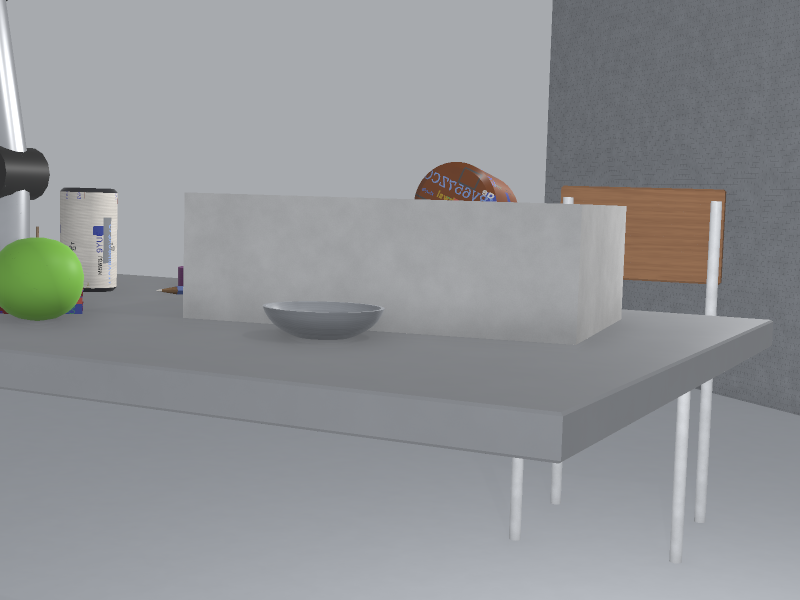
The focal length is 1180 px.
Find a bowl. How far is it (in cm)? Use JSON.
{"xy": [323, 321], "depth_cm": 96.2}
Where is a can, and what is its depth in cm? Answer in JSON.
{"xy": [91, 233], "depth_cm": 137.7}
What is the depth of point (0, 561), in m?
2.529
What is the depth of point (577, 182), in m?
6.190
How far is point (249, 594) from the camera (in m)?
2.368
